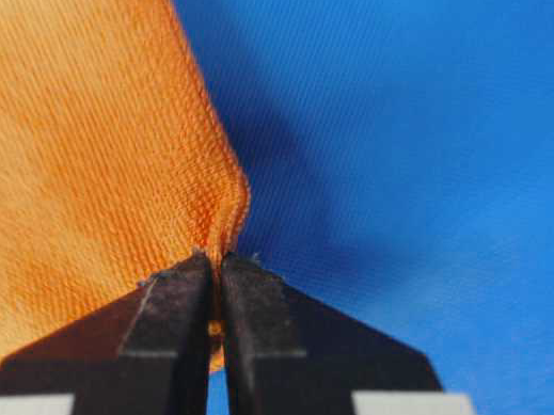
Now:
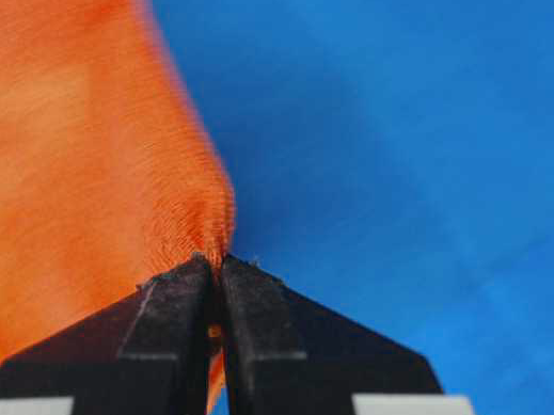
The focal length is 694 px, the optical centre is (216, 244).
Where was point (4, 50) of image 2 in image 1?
out of view
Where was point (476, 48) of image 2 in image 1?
out of view
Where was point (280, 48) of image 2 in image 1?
out of view
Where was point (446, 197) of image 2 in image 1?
out of view
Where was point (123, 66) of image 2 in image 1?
out of view
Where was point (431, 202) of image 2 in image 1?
out of view
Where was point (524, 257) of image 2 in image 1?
out of view
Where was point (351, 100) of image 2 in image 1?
out of view
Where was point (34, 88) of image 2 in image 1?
out of view
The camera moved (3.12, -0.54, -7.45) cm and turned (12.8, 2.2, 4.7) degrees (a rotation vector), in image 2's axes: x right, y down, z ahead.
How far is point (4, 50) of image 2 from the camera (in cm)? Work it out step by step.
Match in image 1: out of view, so can't triangulate
Depth ≈ 25.3 cm
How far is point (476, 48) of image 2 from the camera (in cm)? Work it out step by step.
Match in image 1: out of view, so can't triangulate
Depth ≈ 27.9 cm
